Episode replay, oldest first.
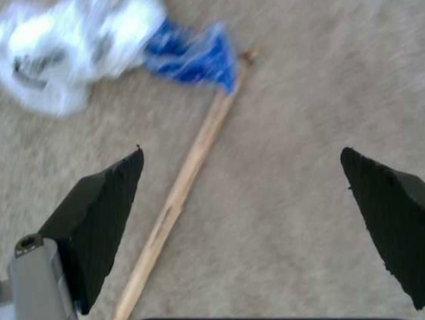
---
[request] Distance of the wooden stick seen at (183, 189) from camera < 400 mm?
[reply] Yes
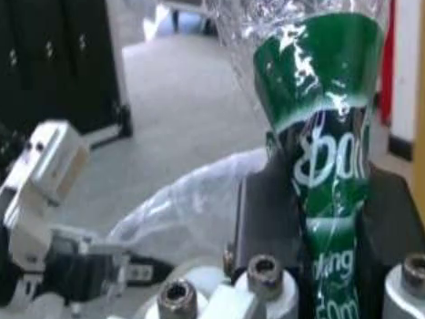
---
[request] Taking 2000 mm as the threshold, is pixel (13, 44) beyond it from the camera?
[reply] No
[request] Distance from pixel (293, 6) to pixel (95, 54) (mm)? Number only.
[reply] 1466
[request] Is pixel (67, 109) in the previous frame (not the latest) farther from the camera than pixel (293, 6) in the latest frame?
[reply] Yes
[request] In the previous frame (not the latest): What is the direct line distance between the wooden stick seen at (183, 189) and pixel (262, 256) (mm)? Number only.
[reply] 79
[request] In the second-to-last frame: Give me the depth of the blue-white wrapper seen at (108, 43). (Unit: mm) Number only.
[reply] 203
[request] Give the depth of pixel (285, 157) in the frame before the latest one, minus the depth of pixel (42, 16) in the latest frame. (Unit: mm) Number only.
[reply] -1190
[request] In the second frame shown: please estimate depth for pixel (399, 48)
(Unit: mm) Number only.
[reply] 1213
